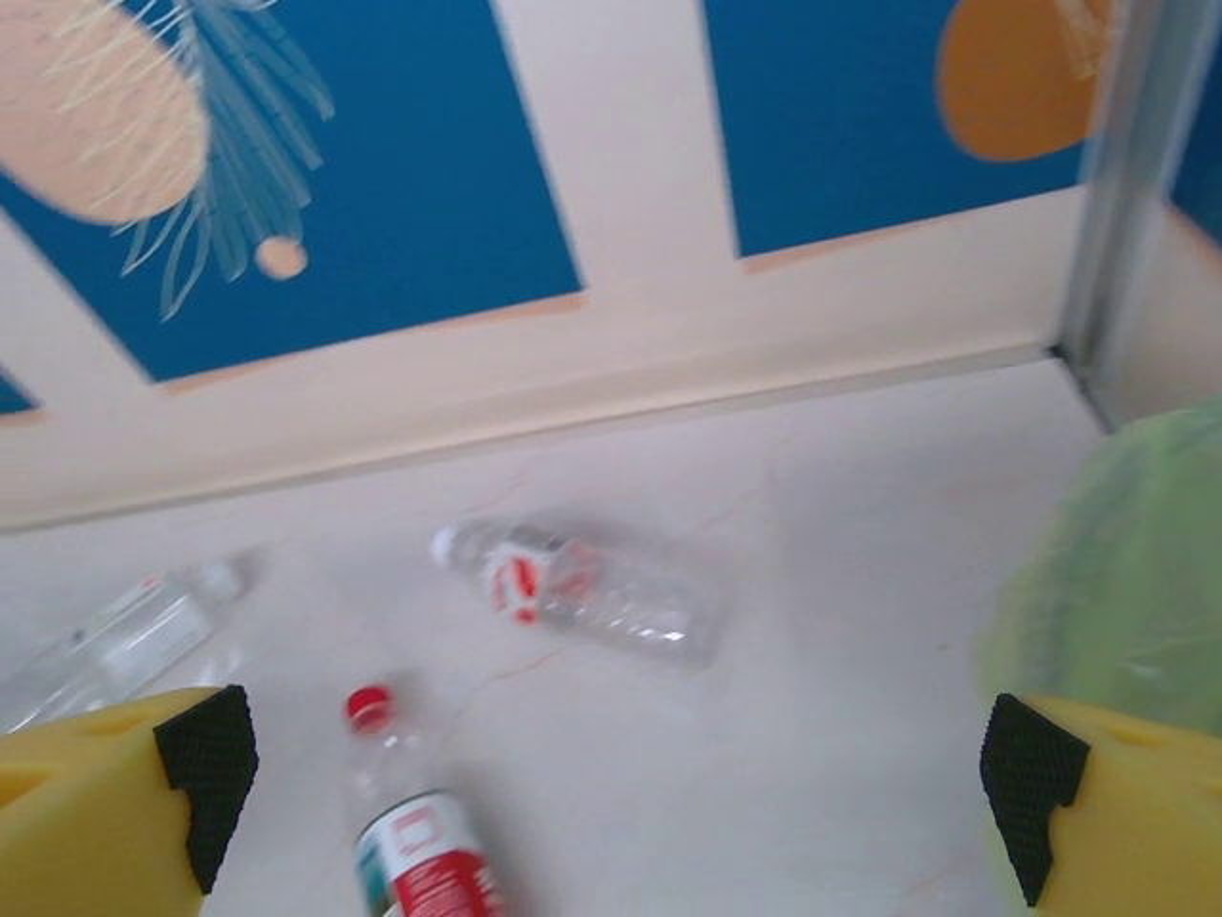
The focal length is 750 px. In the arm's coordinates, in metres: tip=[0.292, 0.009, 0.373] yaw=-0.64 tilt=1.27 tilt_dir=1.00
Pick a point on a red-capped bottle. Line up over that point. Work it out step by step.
Red-capped bottle: at (411, 822)
Going straight down, the gripper lands: below the image
Gap right in the image ≈ -0.188 m
Gap up in the image ≈ 0.108 m
Image right, in the arm's axes = (cos(yaw), sin(yaw)) = (cos(-0.64), sin(-0.64)) = (0.802, -0.597)
Image up, in the arm's axes = (-sin(yaw), cos(yaw)) = (0.597, 0.802)
Move = gap right × image right + gap up × image up = -0.188 × (0.802, -0.597) + 0.108 × (0.597, 0.802) = (-0.086, 0.199) m
New position = tip + move = (0.292, 0.009) + (-0.086, 0.199) = (0.206, 0.208) m
Distance to move = √((-0.086)² + 0.199²) = 0.217 m
Lined up before the move (within 0.02 m)? 0.217 ≥ 0.02, so no
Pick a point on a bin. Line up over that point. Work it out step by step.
Bin: at (1127, 574)
Going straight down, the gripper lands: below the image
Gap right in the image ≈ 0.121 m
Gap up in the image ≈ 0.084 m
Image right, in the arm's axes = (cos(yaw), sin(yaw)) = (cos(-0.64), sin(-0.64)) = (0.802, -0.597)
Image up, in the arm's axes = (-sin(yaw), cos(yaw)) = (0.597, 0.802)
Move = gap right × image right + gap up × image up = 0.121 × (0.802, -0.597) + 0.084 × (0.597, 0.802) = (0.147, -0.005) m
New position = tip + move = (0.292, 0.009) + (0.147, -0.005) = (0.439, 0.004) m
Distance to move = √(0.147² + (-0.005)²) = 0.147 m
Lined up before the move (within 0.02 m)? 0.147 ≥ 0.02, so no
